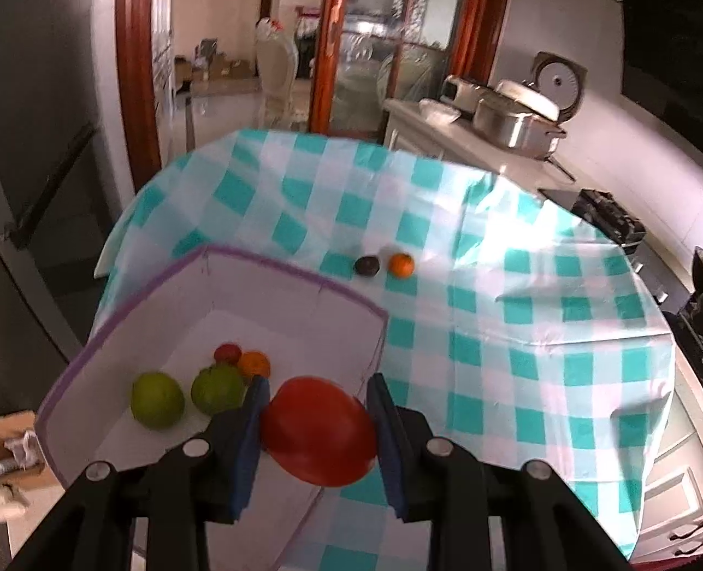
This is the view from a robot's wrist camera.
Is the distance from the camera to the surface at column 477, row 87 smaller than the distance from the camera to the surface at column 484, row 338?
nope

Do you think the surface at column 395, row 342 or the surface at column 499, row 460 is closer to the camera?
the surface at column 499, row 460

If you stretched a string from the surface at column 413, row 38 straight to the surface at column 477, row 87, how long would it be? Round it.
40cm

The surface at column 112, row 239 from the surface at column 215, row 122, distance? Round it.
325cm

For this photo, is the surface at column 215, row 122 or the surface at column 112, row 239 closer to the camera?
the surface at column 112, row 239

